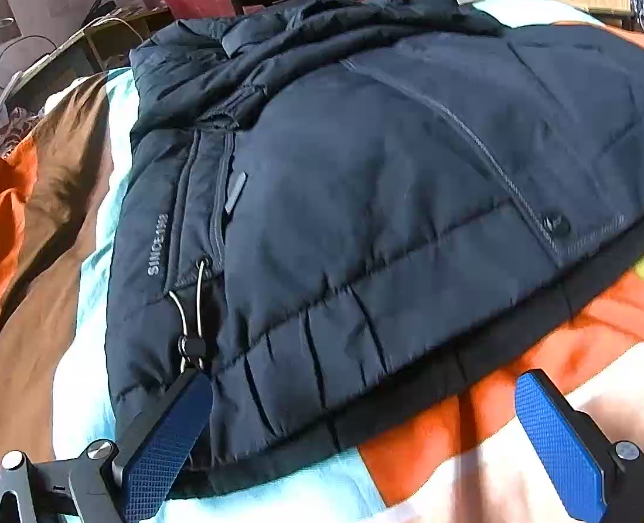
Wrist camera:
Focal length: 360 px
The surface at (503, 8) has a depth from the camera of 45 centimeters.
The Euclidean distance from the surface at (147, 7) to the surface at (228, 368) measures 193 centimeters.
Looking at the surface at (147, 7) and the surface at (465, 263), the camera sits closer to the surface at (465, 263).
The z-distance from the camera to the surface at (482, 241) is 13 centimeters.
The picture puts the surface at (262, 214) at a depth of 17 centimeters.
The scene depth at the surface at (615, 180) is 12 centimeters.
